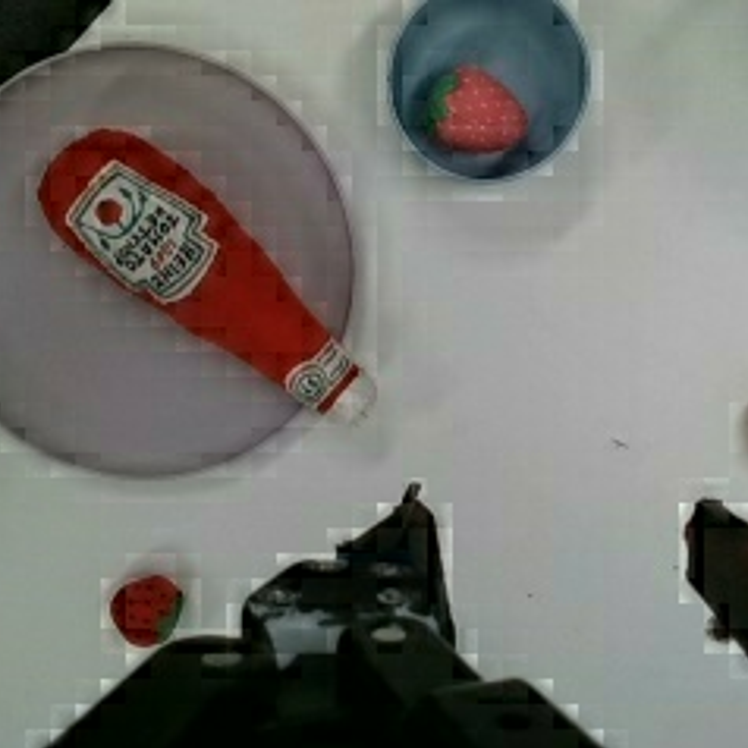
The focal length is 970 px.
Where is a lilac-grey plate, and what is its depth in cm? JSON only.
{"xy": [45, 363], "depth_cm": 56.2}
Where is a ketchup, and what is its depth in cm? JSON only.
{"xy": [202, 268], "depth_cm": 51.5}
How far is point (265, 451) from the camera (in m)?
0.575
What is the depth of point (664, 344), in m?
0.590
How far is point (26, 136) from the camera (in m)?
0.534
